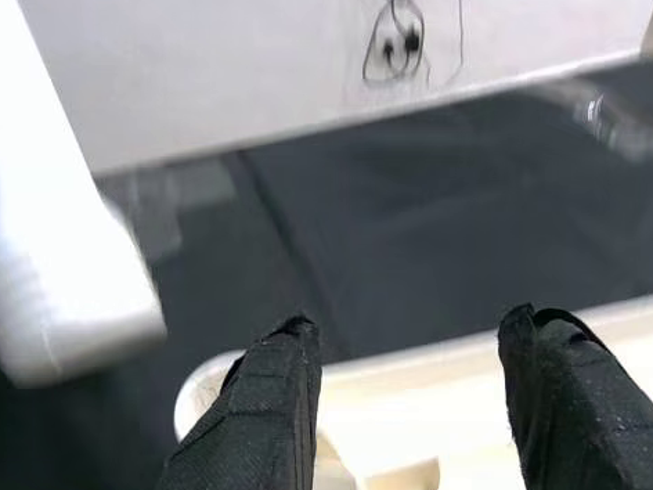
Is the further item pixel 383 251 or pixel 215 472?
pixel 383 251

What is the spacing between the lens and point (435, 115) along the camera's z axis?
50.9cm

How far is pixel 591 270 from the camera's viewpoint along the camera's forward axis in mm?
357

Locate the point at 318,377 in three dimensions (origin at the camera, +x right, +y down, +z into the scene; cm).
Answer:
(-0.1, 2.4, 9.9)

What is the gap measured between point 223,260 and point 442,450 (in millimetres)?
194

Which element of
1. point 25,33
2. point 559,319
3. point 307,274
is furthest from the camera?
point 307,274

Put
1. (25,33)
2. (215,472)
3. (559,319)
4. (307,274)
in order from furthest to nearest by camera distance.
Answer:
(307,274), (25,33), (559,319), (215,472)

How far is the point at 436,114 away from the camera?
0.511 m

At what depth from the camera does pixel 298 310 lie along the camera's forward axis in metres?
0.341

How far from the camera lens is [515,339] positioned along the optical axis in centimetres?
9.1

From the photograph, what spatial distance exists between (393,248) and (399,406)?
13.9 cm

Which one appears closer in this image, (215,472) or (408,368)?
(215,472)

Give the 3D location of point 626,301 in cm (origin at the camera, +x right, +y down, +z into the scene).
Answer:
(18.8, 3.5, 33.6)

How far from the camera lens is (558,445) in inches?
2.83

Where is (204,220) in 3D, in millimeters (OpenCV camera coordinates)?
(-87, -17, 407)

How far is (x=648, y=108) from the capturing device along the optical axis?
0.513 m

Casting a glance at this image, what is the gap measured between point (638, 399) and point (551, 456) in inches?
0.59

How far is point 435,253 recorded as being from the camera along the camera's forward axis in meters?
0.373

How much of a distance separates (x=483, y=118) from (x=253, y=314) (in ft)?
0.970

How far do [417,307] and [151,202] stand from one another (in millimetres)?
215

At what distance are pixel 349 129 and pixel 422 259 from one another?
0.172 metres

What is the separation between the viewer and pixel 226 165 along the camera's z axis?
458 millimetres

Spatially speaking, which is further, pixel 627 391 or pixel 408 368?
pixel 408 368
